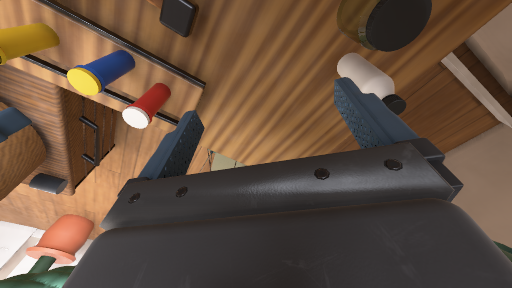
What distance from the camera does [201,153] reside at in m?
1.85

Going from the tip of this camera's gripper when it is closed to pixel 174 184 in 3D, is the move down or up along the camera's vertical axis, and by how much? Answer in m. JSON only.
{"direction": "down", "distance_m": 0.047}

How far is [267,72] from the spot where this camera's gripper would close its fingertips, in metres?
0.34

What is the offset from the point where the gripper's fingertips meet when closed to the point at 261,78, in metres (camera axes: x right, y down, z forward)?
(0.009, -0.138, 0.320)

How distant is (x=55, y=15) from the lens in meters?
0.37

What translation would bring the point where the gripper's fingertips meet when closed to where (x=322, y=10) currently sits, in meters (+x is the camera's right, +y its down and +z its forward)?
(0.131, -0.242, 0.224)

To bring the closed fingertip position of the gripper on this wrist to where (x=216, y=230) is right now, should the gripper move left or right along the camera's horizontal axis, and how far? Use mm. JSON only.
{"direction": "left", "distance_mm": 17}

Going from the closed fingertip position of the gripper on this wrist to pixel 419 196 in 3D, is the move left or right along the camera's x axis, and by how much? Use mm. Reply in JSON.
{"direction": "right", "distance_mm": 37}

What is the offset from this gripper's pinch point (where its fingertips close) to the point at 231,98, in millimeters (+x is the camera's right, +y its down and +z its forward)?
(-74, -96, 359)

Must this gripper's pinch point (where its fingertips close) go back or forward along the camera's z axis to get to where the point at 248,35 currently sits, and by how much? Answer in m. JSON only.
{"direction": "forward", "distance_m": 0.257}

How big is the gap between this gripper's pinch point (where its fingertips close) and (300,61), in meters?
0.35

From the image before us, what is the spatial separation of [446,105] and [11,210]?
18.195 ft

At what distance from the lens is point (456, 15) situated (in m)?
0.37

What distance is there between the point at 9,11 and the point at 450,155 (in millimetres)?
2692

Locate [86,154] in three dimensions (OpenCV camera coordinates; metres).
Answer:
(-1.177, 0.073, 1.267)

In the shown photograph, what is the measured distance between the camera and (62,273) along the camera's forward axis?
54.3 cm

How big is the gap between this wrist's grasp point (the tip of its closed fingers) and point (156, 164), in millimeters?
88

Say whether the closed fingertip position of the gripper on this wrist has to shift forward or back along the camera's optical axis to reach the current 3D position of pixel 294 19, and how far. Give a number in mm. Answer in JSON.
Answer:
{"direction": "forward", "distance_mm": 235}

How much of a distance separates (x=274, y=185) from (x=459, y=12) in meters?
0.58

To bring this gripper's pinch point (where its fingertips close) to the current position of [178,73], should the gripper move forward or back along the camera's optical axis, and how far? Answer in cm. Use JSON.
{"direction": "forward", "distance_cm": 27.0}
